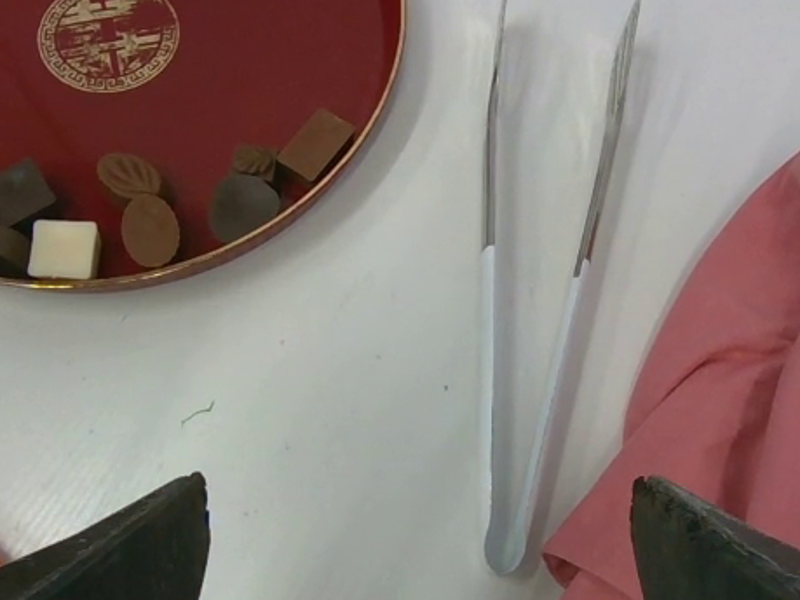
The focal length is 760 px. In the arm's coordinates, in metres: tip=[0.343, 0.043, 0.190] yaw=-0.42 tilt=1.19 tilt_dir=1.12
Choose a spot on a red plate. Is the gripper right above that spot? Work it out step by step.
Red plate: pixel (210, 67)
Where the gripper would land: (390, 570)
Gap right in the image: about -0.096 m
Gap up in the image: about 0.247 m
Image right, in the arm's axes = (cos(yaw), sin(yaw)) = (cos(-0.42), sin(-0.42)) = (0.913, -0.408)
Image up, in the arm's axes = (-sin(yaw), cos(yaw)) = (0.408, 0.913)
Move = gap right * image right + gap up * image up = -0.096 * (0.913, -0.408) + 0.247 * (0.408, 0.913) = (0.013, 0.265) m
Target = tip + move = (0.343, 0.043) + (0.013, 0.265) = (0.356, 0.308) m
Distance to move = sqrt(0.013^2 + 0.265^2) = 0.265 m
Lined up (within 0.02 m)? 0.265 >= 0.02, so no
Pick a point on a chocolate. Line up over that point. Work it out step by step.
Chocolate: pixel (149, 220)
Where the gripper would land: (390, 570)
Gap right in the image: about -0.111 m
Gap up in the image: about 0.151 m
Image right, in the arm's axes = (cos(yaw), sin(yaw)) = (cos(-0.42), sin(-0.42)) = (0.913, -0.408)
Image up, in the arm's axes = (-sin(yaw), cos(yaw)) = (0.408, 0.913)
Move = gap right * image right + gap up * image up = -0.111 * (0.913, -0.408) + 0.151 * (0.408, 0.913) = (-0.040, 0.183) m
Target = tip + move = (0.343, 0.043) + (-0.040, 0.183) = (0.303, 0.226) m
Distance to move = sqrt((-0.040)^2 + 0.183^2) = 0.187 m
Already lined up (within 0.02 m)? 0.187 >= 0.02, so no
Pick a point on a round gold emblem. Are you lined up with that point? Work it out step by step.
Round gold emblem: pixel (107, 28)
Where the gripper would land: (390, 570)
Gap right in the image: about -0.149 m
Gap up in the image: about 0.268 m
Image right, in the arm's axes = (cos(yaw), sin(yaw)) = (cos(-0.42), sin(-0.42)) = (0.913, -0.408)
Image up, in the arm's axes = (-sin(yaw), cos(yaw)) = (0.408, 0.913)
Move = gap right * image right + gap up * image up = -0.149 * (0.913, -0.408) + 0.268 * (0.408, 0.913) = (-0.027, 0.305) m
Target = tip + move = (0.343, 0.043) + (-0.027, 0.305) = (0.316, 0.348) m
Distance to move = sqrt((-0.027)^2 + 0.305^2) = 0.306 m
Lined up (within 0.02 m)? 0.306 >= 0.02, so no
